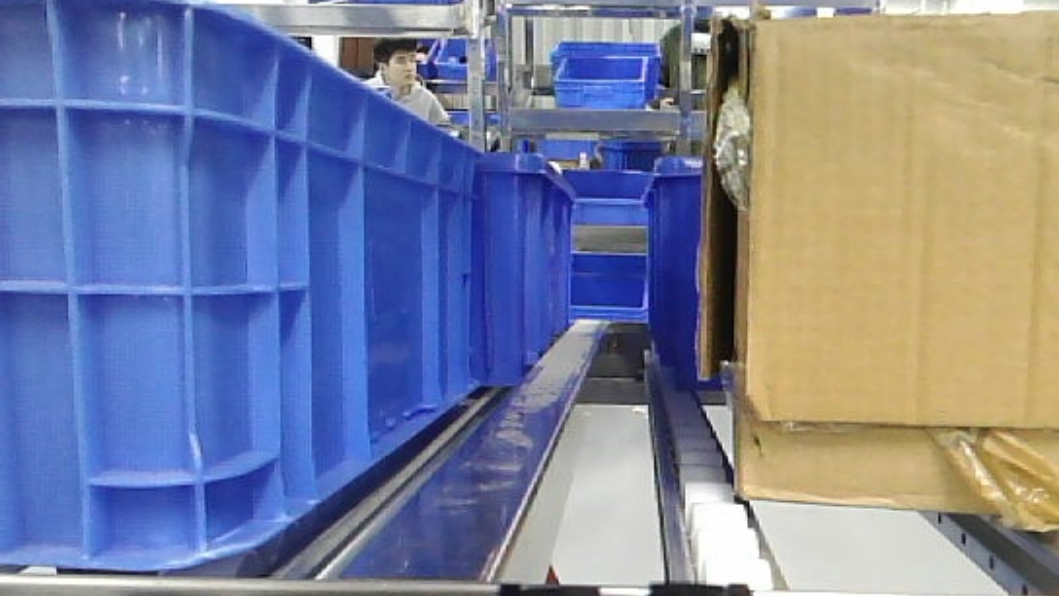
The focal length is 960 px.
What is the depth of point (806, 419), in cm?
38.5
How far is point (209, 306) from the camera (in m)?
0.289
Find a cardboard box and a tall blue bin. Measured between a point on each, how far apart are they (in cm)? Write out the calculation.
Cardboard box: at (974, 248), depth ≈ 37.1 cm
Tall blue bin: at (215, 267), depth ≈ 28.9 cm
Offset in the image plane ≈ 25.6 cm
Depth offset = 37.1 − 28.9 = 8.2 cm
Total distance = √(offset in the image plane² + depth offset²) = √(25.6² + 8.2²) = 26.9 cm
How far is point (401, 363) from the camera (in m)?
0.488
